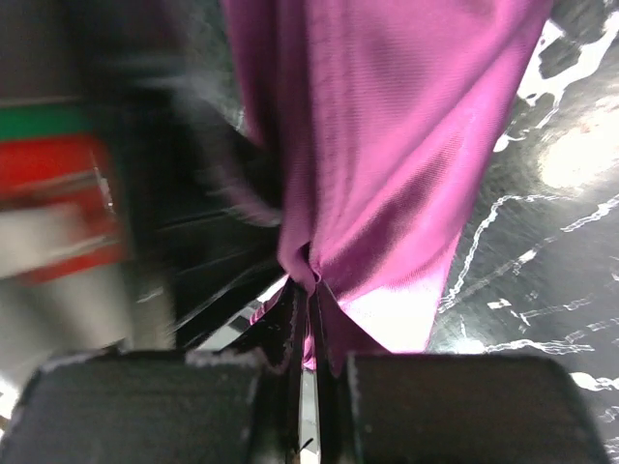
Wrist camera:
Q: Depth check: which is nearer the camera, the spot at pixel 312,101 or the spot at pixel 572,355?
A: spot at pixel 312,101
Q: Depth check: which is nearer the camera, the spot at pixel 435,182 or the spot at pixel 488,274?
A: spot at pixel 435,182
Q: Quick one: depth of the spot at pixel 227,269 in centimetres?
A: 11
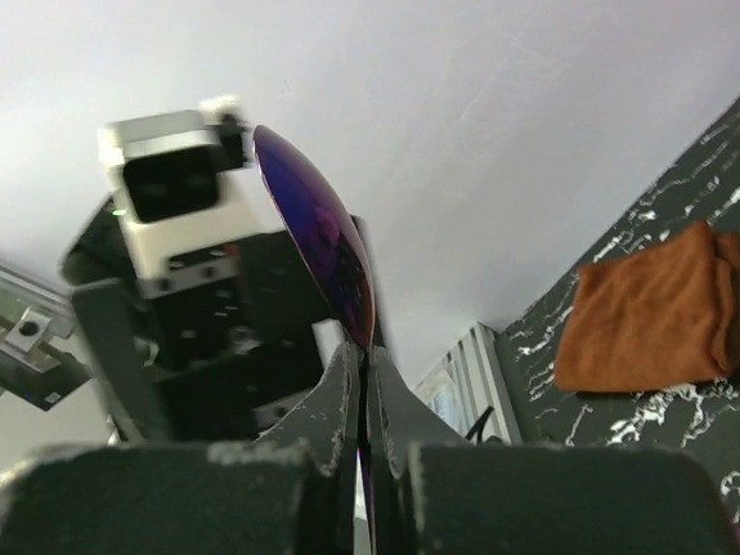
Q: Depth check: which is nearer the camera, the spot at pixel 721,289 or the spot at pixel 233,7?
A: spot at pixel 721,289
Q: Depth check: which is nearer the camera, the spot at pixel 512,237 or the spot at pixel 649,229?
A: spot at pixel 649,229
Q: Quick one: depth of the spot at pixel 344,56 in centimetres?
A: 58
